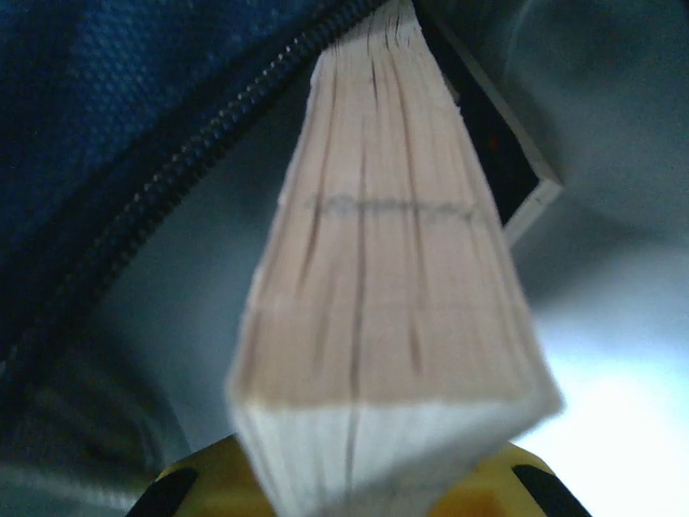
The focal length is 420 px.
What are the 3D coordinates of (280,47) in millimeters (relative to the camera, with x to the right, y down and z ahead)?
(-15, -45, 90)

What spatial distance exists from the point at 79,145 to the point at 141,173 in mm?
14

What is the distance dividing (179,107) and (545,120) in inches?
5.76

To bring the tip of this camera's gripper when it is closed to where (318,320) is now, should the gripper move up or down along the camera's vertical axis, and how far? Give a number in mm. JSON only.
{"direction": "up", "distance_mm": 28}

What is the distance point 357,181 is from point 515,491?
0.05 metres

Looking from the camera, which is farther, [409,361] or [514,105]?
[514,105]

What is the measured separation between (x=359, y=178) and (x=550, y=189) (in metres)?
0.13

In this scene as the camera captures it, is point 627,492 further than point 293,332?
Yes

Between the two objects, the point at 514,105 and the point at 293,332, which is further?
the point at 514,105

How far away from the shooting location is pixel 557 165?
0.17 metres

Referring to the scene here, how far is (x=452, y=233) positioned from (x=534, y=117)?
142mm

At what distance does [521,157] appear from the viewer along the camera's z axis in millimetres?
172

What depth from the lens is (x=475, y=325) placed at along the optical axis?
54mm

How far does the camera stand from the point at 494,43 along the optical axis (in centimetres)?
19.3

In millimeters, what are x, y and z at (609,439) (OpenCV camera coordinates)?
(113, 79, 180)

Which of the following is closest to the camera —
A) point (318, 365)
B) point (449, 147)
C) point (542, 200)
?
point (318, 365)

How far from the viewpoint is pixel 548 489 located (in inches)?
2.22

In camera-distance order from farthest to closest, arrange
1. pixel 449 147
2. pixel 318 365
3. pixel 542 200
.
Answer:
1. pixel 542 200
2. pixel 449 147
3. pixel 318 365

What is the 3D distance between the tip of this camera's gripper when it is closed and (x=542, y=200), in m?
0.13

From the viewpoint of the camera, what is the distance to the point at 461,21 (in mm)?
209

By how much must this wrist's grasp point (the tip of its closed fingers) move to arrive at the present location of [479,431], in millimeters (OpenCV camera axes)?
(15, -14, -41)

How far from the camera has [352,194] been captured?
64 millimetres

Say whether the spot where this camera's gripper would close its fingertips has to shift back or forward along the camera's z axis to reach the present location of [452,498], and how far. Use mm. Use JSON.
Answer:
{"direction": "back", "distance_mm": 35}

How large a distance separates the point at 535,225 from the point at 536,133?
0.127ft

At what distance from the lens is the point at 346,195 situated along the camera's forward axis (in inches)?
2.51

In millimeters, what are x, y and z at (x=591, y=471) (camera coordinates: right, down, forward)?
(110, 96, 187)

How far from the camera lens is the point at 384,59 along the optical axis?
0.09m
